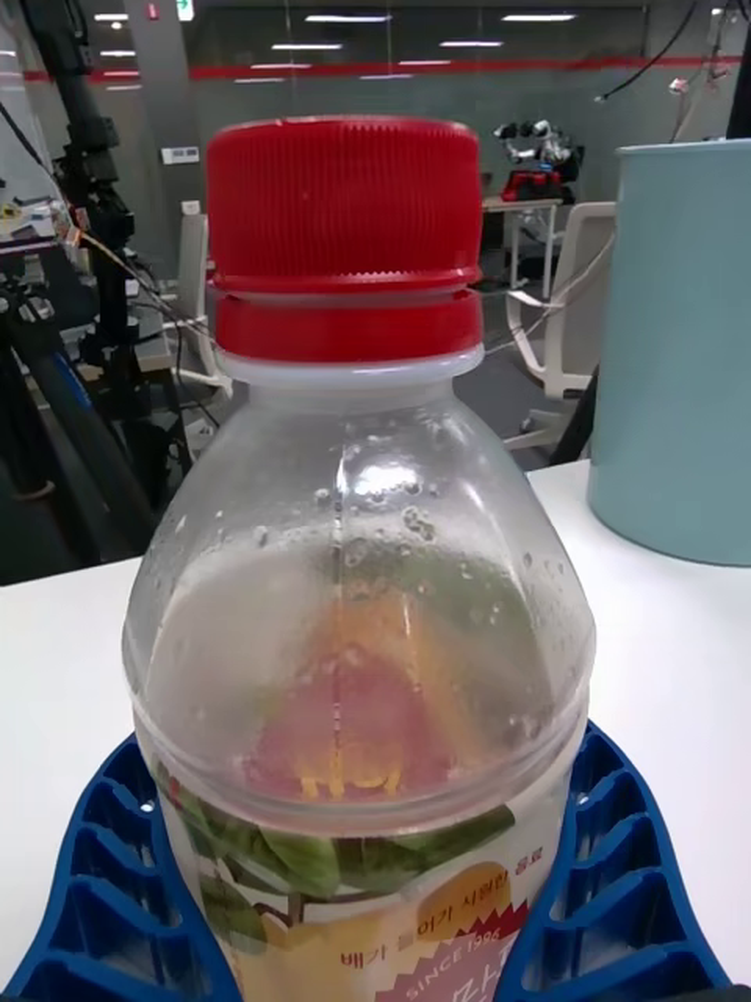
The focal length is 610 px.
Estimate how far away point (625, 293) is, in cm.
34.4
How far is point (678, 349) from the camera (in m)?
0.324
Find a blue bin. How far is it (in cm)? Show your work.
Pixel: (673, 343)
Edge pixels: (668, 144), (668, 556)
Apparent span = 556 - 144 = 412 px
Physical span ≈ 22.6 cm
Distance = focal length × physical span / apparent span = 610 × 22.6 / 412 = 33.5 cm
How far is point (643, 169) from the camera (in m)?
0.309
